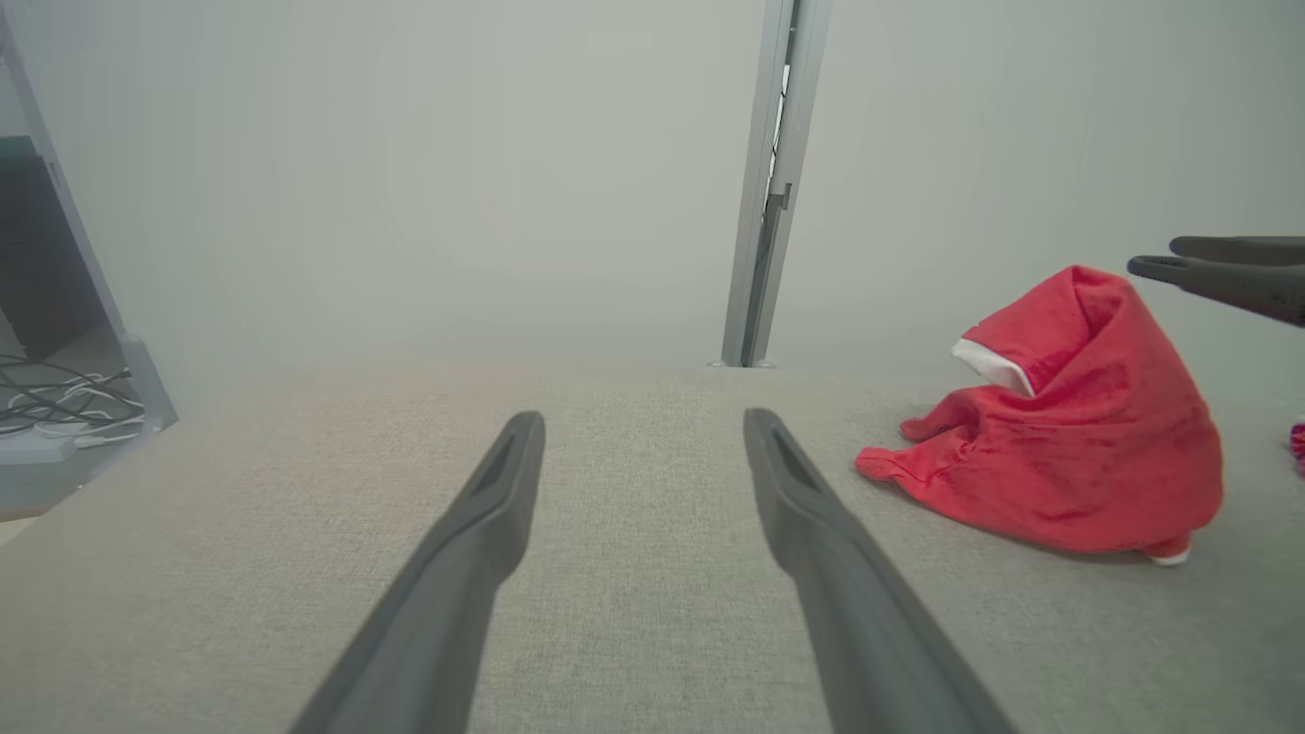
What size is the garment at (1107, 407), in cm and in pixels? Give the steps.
Real span: about 13.4 cm
Edge pixels: (999, 533), (1168, 338)
Apparent span = sqrt((1168 - 999)^2 + (533 - 338)^2) = 258 px
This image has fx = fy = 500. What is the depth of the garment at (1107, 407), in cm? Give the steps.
Distance from the camera = focal length * real span / apparent span = 500 * 13.4 / 258 = 26.0 cm
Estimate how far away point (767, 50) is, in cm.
58.1
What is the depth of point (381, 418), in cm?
36.8
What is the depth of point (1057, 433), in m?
0.26
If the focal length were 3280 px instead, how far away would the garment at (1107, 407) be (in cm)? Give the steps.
Distance from the camera = focal length * real span / apparent span = 3280 * 13.4 / 258 = 170.4 cm
